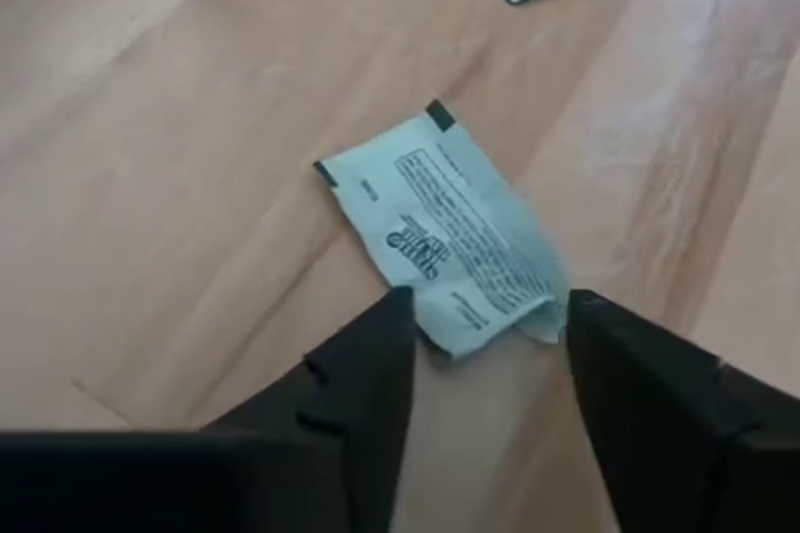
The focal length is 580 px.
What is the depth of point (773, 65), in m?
0.155
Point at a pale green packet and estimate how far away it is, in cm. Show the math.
Position in the image: (442, 219)
Endpoints: (387, 132), (507, 325)
Size in pixels = √((507 − 387)² + (325 − 132)²) = 227 px
Physical size ≈ 4.8 cm
Distance from the camera = focal length × physical size ÷ size in pixels = 580 × 4.8 ÷ 227 = 12.3 cm
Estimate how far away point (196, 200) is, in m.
0.114
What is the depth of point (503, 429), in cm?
10.3
